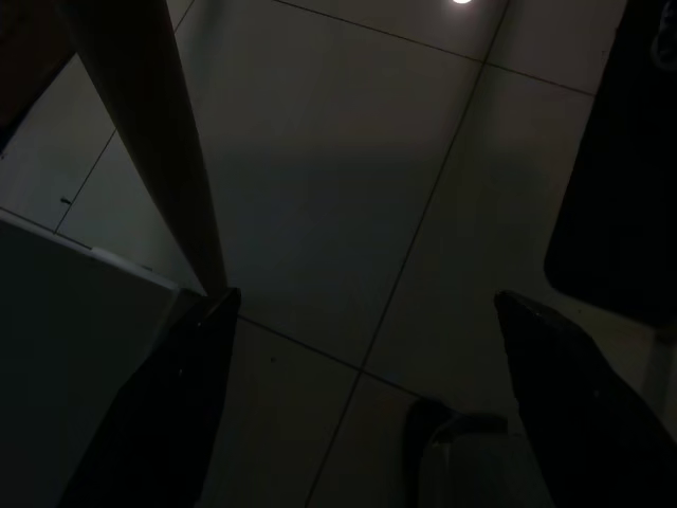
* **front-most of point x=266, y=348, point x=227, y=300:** point x=227, y=300
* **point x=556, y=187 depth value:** 28.2in
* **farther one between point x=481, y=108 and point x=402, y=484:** point x=481, y=108
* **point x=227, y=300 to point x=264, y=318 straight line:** 24.0in
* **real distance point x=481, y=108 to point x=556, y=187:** 7.7in
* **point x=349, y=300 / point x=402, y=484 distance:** 11.2in
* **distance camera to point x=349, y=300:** 27.3in
